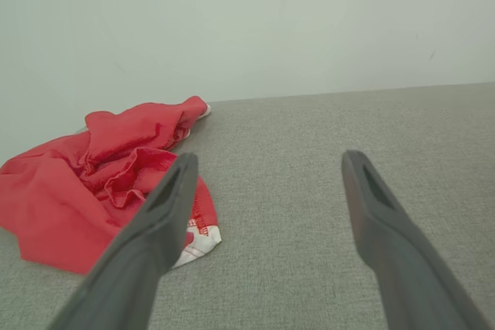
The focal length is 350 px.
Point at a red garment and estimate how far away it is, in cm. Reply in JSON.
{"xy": [66, 192], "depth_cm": 28.0}
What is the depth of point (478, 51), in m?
0.641
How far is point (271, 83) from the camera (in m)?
0.675
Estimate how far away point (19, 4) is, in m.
0.613
